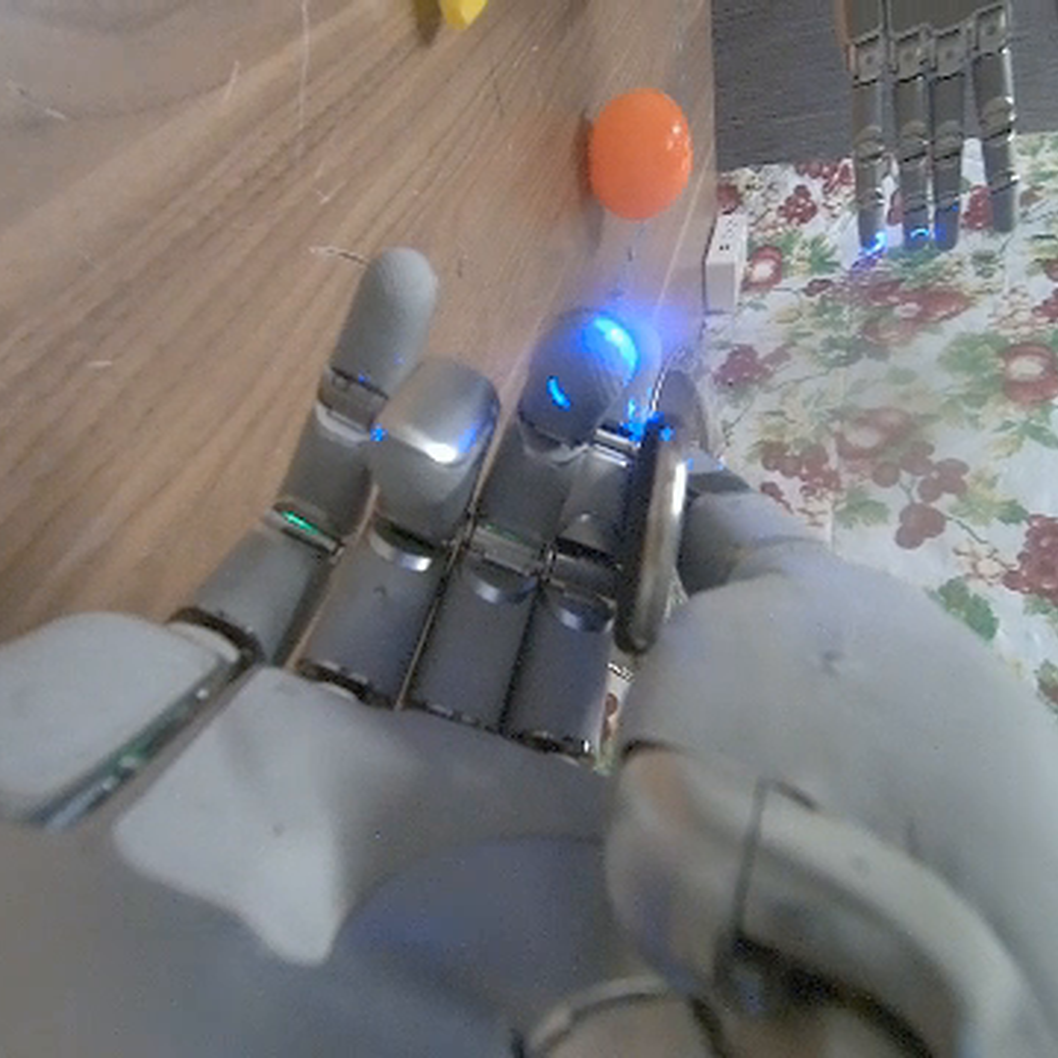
Could you tell me whether the orange near (636, 136) would fit into a gap 100 mm wide? Yes or no? -> Yes
distance from camera to the orange near (636, 136), in mm? -> 441
